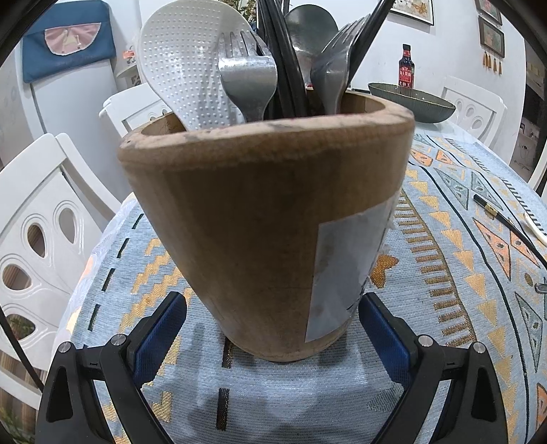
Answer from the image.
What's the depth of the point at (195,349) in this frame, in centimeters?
Approximately 11 cm.
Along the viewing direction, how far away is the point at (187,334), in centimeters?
Approximately 12 cm.
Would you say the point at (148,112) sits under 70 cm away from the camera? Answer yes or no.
Yes.
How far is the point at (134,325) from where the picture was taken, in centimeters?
Approximately 13 cm.
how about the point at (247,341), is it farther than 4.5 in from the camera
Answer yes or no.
No.
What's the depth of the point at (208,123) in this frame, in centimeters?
Approximately 7 cm.
